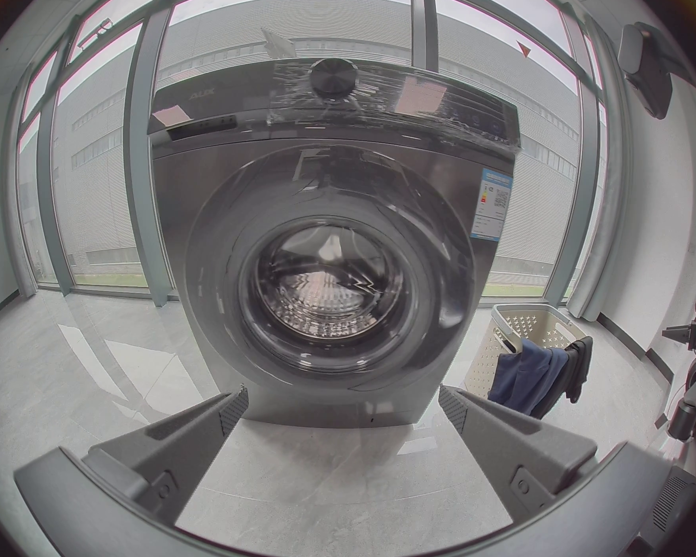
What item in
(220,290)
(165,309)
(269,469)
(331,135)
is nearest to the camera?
(331,135)

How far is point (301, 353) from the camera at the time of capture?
1.361ft

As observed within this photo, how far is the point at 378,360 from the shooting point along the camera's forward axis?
384 millimetres

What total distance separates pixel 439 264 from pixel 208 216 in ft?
1.11

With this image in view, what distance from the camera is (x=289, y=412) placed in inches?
19.11

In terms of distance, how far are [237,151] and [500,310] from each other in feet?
2.72

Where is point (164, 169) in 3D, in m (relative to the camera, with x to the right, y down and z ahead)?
(-0.280, -0.172, 0.225)

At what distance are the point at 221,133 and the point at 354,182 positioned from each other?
0.20 meters

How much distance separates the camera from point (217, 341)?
32.8 cm

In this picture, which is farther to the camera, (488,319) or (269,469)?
(488,319)

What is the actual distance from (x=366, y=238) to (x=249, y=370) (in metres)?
0.34

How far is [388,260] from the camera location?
1.059 ft

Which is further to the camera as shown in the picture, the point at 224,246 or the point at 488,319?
the point at 488,319

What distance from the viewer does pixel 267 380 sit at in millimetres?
388

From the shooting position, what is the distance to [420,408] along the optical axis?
0.51m

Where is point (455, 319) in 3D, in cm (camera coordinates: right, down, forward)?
(18.4, 6.9, 32.6)

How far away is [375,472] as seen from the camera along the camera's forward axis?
0.42 meters

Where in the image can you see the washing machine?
[331, 243]
